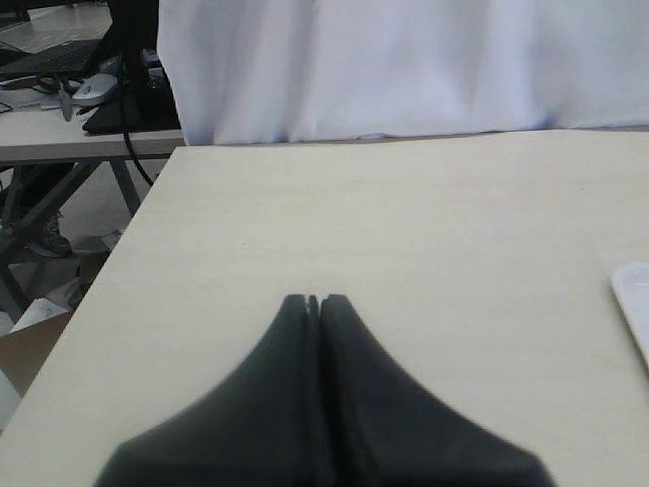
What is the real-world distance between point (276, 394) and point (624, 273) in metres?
0.403

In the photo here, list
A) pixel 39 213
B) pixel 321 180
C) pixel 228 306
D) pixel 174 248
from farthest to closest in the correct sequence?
pixel 39 213, pixel 321 180, pixel 174 248, pixel 228 306

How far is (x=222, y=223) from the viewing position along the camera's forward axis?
1.719 feet

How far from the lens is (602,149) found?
1.971 ft

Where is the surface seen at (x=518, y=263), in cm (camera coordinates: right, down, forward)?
(16.8, 3.6, 43.1)

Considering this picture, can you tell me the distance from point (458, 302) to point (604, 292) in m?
0.111

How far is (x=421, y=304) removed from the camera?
396 mm

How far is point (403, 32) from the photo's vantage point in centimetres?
60.5

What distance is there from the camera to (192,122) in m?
0.683

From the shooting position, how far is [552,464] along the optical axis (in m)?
0.283

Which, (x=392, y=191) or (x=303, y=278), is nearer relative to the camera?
(x=303, y=278)

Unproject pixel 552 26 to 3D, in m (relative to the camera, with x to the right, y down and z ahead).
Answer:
(0.268, -0.226, 0.588)

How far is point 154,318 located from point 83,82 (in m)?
0.672

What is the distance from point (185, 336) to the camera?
0.388 m

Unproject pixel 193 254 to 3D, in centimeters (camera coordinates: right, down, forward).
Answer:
(-12.5, 3.2, 48.2)

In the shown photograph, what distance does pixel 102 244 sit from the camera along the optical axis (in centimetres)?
169.2

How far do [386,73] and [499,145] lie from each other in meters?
0.168

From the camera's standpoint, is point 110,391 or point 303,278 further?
point 303,278

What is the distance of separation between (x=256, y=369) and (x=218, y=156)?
60.4 cm

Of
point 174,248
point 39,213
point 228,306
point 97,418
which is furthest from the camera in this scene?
point 39,213

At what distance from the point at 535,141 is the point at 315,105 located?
282 millimetres

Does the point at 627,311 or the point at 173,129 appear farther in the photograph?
the point at 173,129

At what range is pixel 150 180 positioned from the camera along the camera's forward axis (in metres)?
0.778
